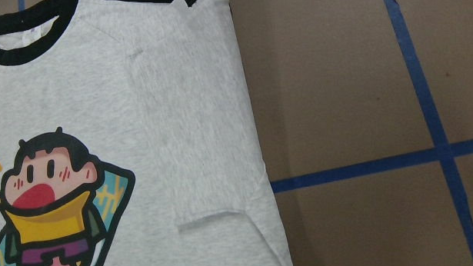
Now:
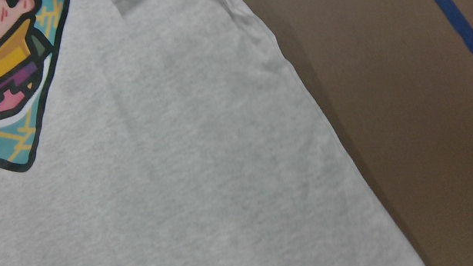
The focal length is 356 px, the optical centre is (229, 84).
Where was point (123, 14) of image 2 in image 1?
[180, 232]
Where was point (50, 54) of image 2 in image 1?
[103, 240]
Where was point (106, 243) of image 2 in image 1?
out of view
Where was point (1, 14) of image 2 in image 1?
[63, 173]
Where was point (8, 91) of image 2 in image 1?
[58, 258]
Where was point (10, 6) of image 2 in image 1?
[73, 169]
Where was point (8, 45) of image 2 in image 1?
[64, 210]
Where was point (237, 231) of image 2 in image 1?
out of view
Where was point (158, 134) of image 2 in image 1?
out of view
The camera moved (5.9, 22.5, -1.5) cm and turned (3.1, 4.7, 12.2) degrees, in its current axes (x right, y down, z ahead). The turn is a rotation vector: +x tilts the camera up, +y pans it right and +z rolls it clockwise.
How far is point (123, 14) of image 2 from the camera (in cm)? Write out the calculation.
Same point in image 1: (180, 232)
Lens distortion: small
Without the rotation = (180, 232) rotated by (-3.1, -4.7, -12.2) degrees = (184, 267)
Parallax in y = 267 - 14 = 253 px
Pixels from centre = 267 - 84 = 183 px
Depth = (focal length × move down - pixels from centre × move ahead) / parallax = (356 × 22.5 - 183 × (-1.5)) / 253 = (8010 - (-274.5)) / 253 = 8284.5 / 253 = 32.7 cm
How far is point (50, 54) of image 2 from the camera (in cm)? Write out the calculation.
Same point in image 1: (103, 240)
Lens distortion: small
Without the rotation = (103, 240) rotated by (-3.1, -4.7, -12.2) degrees = (106, 296)
Parallax in y = 296 - 54 = 242 px
Pixels from centre = 296 - 84 = 212 px
Depth = (focal length × move down - pixels from centre × move ahead) / parallax = (356 × 22.5 - 212 × (-1.5)) / 242 = (8010 - (-318)) / 242 = 8328 / 242 = 34.4 cm
